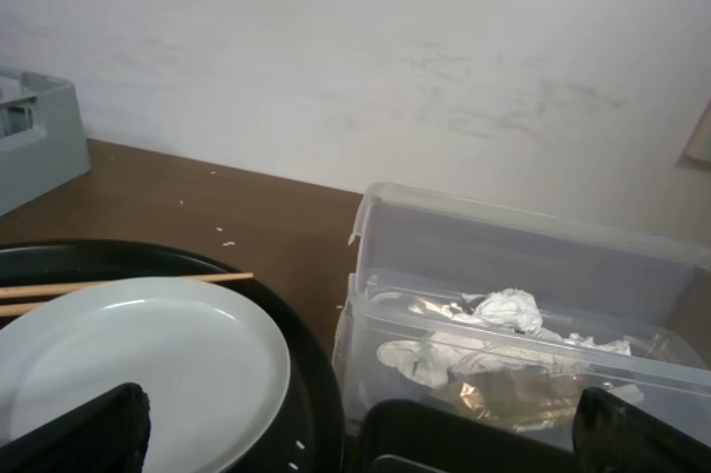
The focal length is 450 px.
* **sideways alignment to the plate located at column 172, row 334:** Left 14.0 centimeters.
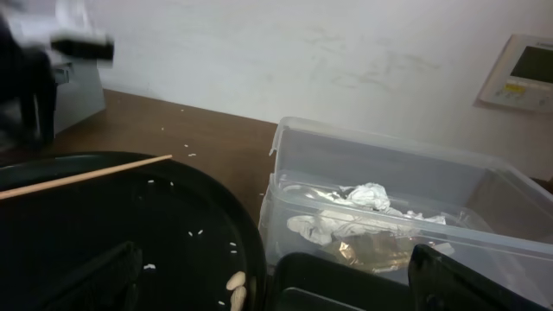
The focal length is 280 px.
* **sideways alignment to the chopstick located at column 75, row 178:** Left 25.2 centimeters.
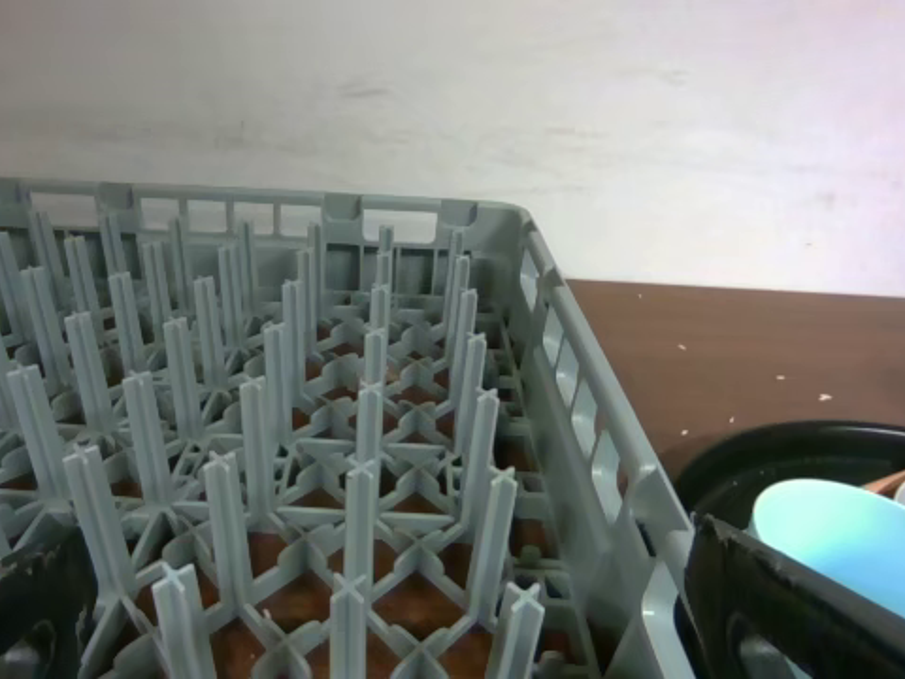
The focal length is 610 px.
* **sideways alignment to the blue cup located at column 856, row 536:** Right 18.4 centimeters.
